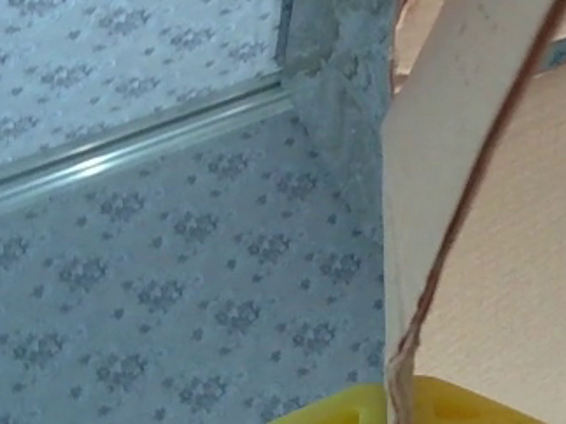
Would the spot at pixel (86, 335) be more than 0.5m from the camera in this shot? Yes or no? Yes
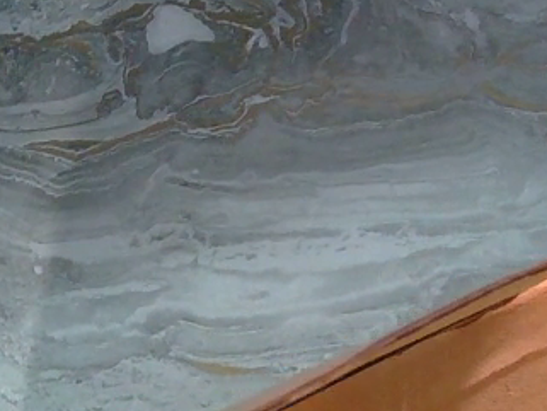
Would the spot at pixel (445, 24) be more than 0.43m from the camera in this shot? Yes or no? No
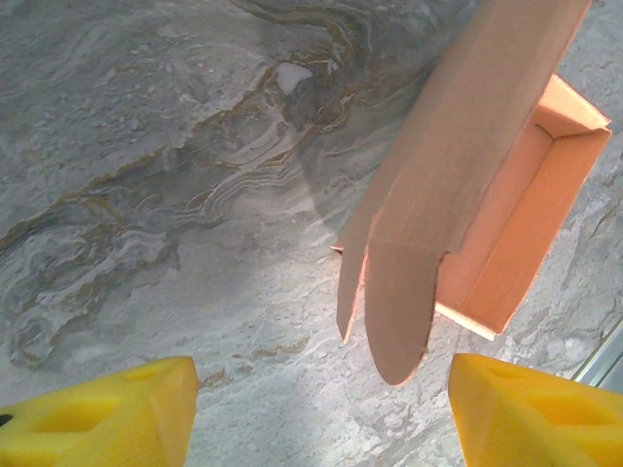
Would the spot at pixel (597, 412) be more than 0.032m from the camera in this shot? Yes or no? Yes
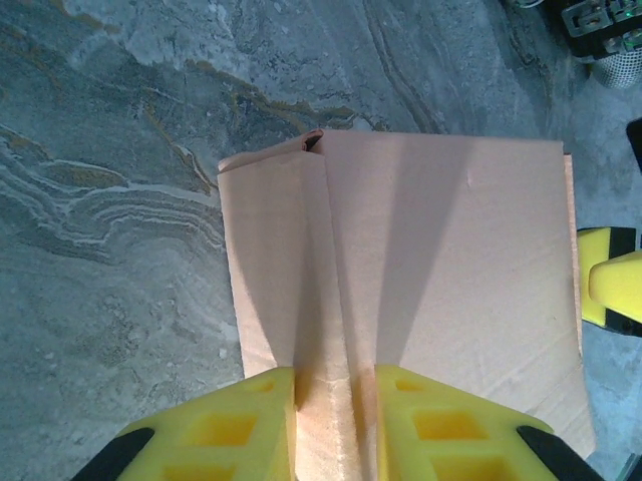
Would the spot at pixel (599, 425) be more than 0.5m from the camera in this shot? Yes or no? No
